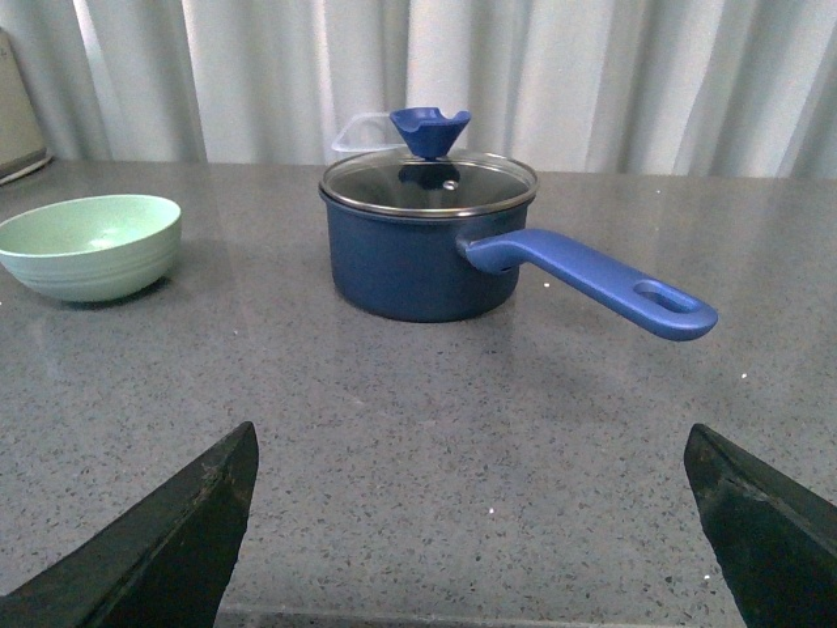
<question>Which way, left or right, should you tell someone standing in front of the camera and facing it to turn so the long blue handle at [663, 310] is straight ahead?</question>
<answer>Left.</answer>
<question>After mirroring the image top-to-bottom, on which side of the gripper, left or right, would the long blue handle sit?</question>
<answer>Right.</answer>
